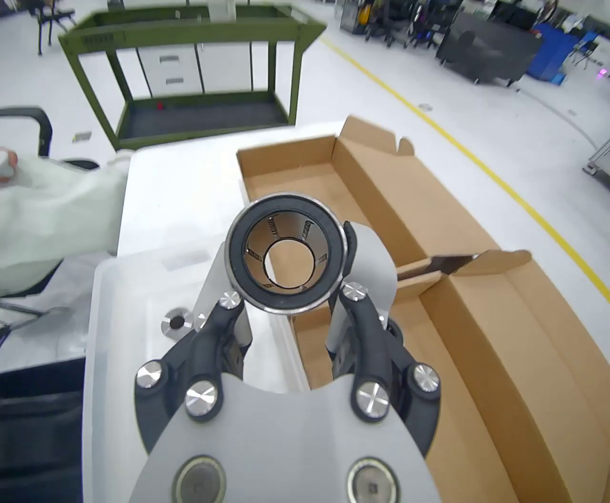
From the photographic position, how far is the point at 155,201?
17.35 inches

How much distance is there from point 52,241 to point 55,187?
0.137 m

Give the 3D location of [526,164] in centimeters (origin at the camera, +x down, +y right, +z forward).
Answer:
(-64.1, 181.8, 170.7)

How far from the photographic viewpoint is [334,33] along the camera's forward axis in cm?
323.3

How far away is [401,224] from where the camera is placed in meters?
0.355

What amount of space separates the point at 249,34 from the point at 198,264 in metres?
0.689

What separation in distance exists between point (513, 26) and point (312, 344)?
4059mm

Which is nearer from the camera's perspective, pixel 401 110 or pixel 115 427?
pixel 115 427

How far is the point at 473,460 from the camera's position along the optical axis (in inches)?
9.57

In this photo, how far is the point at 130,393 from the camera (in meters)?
0.266

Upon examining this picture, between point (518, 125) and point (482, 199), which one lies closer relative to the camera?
point (482, 199)

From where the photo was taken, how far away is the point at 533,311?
0.363m

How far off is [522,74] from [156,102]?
4188mm

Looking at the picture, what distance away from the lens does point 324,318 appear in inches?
12.14

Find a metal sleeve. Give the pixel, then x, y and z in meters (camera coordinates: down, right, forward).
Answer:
(236, 253), at (0.004, -0.028, 0.098)

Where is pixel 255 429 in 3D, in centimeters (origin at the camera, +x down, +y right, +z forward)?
(4.5, -1.1, 5.3)

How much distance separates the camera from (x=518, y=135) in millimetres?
1985

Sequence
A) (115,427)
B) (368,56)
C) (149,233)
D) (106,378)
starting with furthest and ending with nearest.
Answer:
(368,56)
(149,233)
(115,427)
(106,378)
